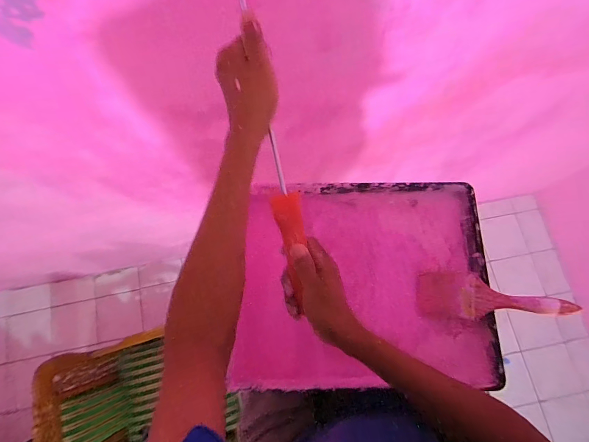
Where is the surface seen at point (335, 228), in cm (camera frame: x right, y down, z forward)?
(6.4, 1.2, 52.0)

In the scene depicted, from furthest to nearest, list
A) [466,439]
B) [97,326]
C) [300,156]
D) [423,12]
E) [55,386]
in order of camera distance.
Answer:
[97,326] > [55,386] > [300,156] > [423,12] > [466,439]

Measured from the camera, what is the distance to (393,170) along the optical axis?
1.48 meters

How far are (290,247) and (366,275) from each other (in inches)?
7.13

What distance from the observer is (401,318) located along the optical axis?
480 millimetres

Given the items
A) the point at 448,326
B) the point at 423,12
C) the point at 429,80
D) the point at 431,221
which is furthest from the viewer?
the point at 429,80

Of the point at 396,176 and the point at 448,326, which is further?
the point at 396,176

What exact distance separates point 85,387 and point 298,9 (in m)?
1.70

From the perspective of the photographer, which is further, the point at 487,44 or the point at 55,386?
the point at 55,386

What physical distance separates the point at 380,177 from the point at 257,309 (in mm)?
1147

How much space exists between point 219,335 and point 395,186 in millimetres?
322

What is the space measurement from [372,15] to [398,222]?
44.5cm

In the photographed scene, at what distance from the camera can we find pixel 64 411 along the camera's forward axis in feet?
4.64

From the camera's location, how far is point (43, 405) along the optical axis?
134.0 centimetres

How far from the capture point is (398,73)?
858 millimetres

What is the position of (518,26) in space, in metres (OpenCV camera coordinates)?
(0.629, -0.546, 0.942)

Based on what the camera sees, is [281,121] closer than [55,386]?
Yes

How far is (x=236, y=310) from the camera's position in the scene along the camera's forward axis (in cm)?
35.9

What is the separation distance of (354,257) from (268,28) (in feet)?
1.59

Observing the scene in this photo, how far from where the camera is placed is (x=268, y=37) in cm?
69.1

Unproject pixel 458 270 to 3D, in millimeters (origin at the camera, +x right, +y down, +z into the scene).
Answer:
(232, 70, 473)

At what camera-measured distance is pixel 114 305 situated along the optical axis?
2.28 meters

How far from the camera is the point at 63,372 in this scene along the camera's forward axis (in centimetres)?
144.1
